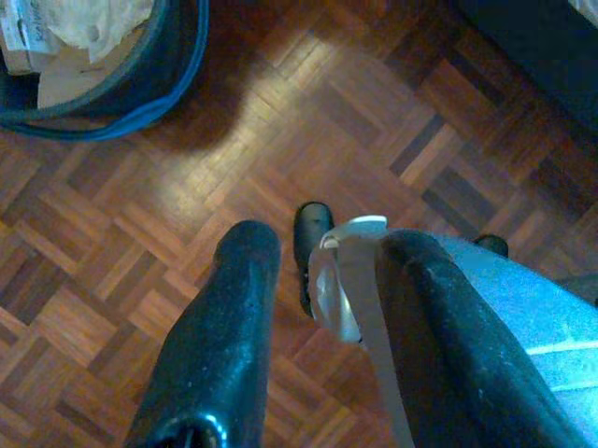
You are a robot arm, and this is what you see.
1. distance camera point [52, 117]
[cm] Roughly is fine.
36 cm
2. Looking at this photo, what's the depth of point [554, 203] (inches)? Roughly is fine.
25 in
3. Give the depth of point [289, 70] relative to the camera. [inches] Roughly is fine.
24 in
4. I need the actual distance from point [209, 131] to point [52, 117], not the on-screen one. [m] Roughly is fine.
0.28 m
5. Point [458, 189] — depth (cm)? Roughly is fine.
64 cm
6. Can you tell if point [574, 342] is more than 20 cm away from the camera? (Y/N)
N
